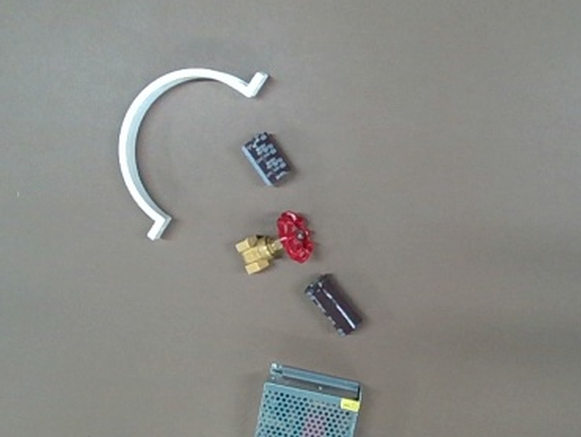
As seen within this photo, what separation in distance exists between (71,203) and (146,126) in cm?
11.5

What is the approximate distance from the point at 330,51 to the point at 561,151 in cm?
24.9

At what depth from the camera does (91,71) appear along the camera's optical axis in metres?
0.64

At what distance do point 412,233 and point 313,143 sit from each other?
0.14 m

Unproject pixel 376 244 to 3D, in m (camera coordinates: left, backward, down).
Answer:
(-0.088, -0.620, 0.027)

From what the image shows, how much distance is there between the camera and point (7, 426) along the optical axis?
2.279 feet

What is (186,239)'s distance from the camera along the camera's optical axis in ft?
2.12

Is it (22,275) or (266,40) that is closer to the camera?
(266,40)

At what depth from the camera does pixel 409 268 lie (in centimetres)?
61.8

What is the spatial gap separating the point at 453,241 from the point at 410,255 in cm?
4.5

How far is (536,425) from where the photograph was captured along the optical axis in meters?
0.62

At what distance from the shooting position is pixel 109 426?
68.0 cm

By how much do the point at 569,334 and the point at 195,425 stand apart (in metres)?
0.41

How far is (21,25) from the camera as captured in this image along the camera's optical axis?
2.111 feet

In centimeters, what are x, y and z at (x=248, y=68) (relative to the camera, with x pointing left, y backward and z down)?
(4.0, -61.8, -14.8)

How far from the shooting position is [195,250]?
646 millimetres

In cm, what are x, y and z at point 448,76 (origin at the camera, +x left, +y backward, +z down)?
(-15.5, -59.3, -13.9)

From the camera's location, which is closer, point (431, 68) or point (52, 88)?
point (431, 68)

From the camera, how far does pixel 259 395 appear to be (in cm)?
65.4

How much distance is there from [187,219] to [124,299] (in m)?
0.11

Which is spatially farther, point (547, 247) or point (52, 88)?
point (52, 88)
